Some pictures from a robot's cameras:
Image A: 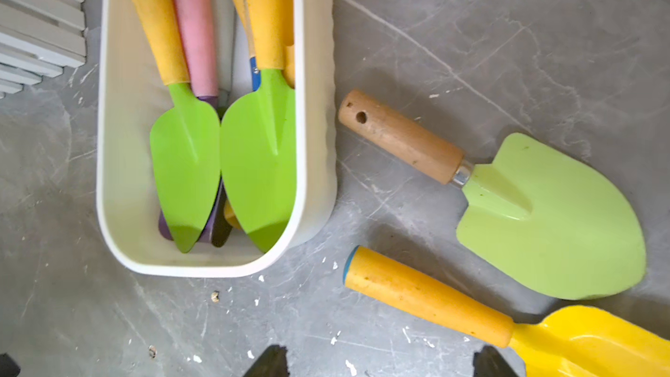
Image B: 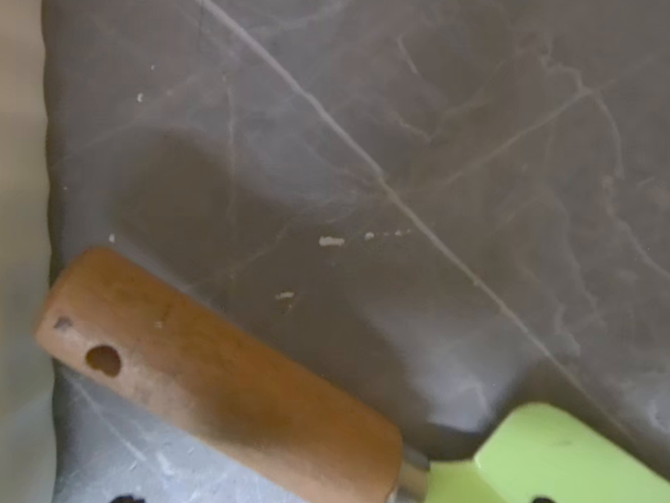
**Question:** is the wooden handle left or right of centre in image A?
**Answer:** right

